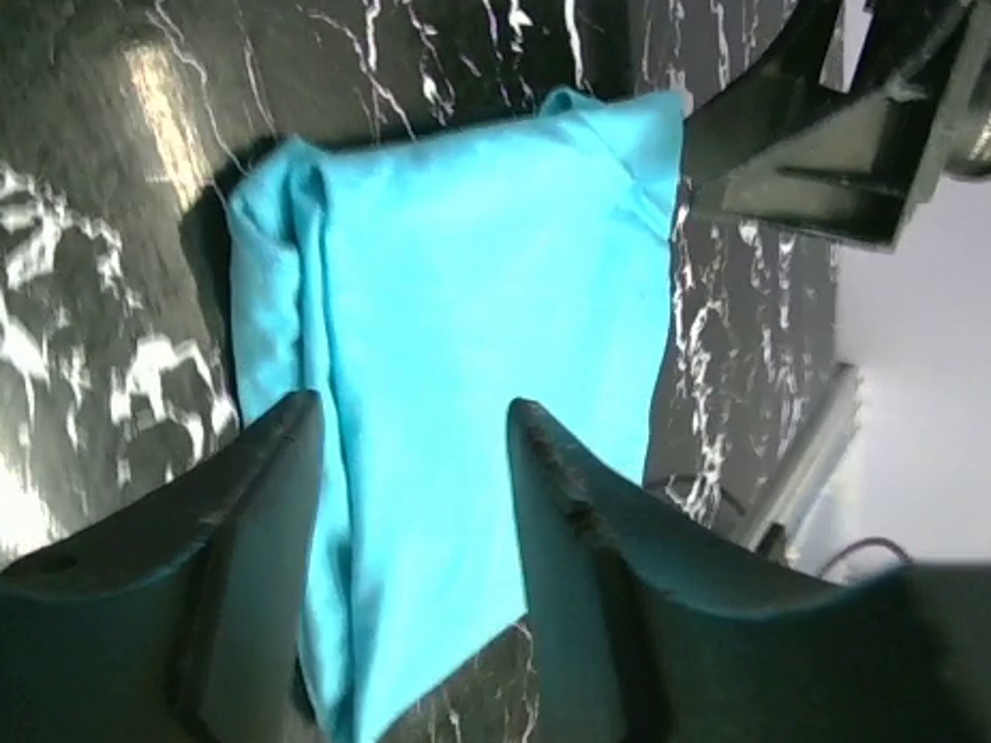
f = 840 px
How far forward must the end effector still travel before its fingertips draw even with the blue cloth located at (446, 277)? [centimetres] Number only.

10

